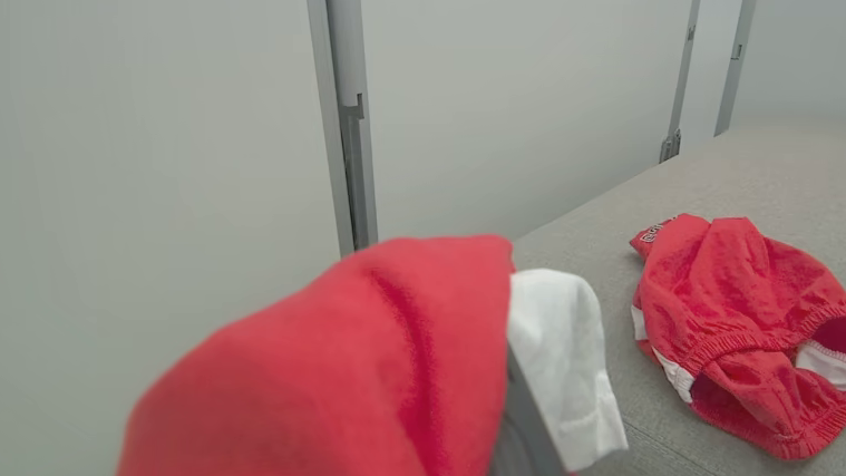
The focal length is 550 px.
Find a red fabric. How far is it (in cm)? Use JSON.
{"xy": [738, 295], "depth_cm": 45.2}
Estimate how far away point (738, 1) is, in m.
1.253
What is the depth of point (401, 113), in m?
0.778
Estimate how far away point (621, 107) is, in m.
1.237
